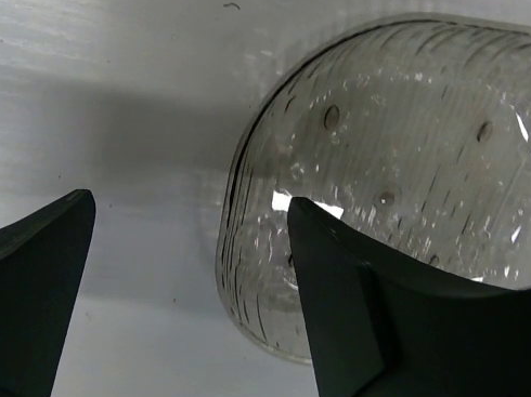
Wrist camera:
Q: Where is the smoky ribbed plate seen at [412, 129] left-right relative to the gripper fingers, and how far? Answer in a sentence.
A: Laterally, the smoky ribbed plate lies away from the gripper tips by 84 mm right.
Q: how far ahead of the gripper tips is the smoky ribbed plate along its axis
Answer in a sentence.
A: Ignoring sideways offset, the smoky ribbed plate is ahead of the fingertips along the tool axis by 29 mm.
